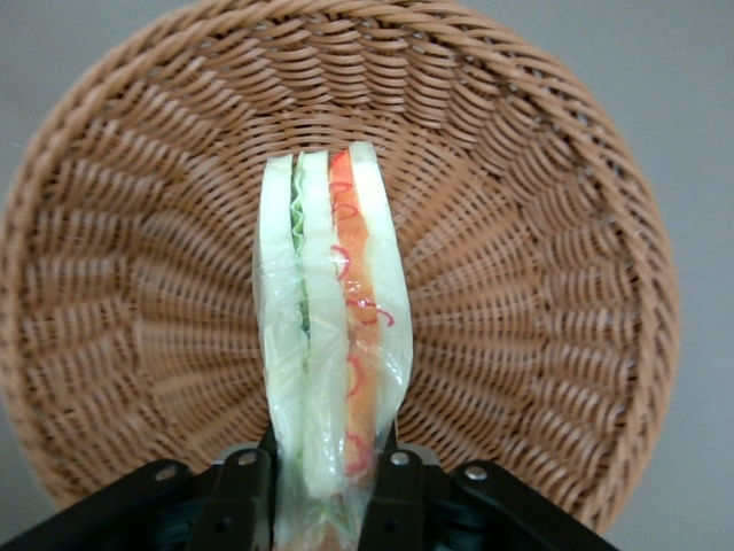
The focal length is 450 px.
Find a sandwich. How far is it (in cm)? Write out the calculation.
Position in the image: (330, 343)
Endpoints: (263, 353), (412, 341)
Apparent span = √((412 − 263)² + (353 − 341)²) = 149 px
Real span ≈ 4.7 cm
Distance = focal length × real span ÷ apparent span = 450 × 4.7 ÷ 149 = 14.2 cm
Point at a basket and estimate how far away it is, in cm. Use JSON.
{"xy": [552, 286], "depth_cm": 21.6}
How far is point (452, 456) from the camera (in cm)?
23.6
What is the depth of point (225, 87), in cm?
19.7
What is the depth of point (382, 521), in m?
0.087
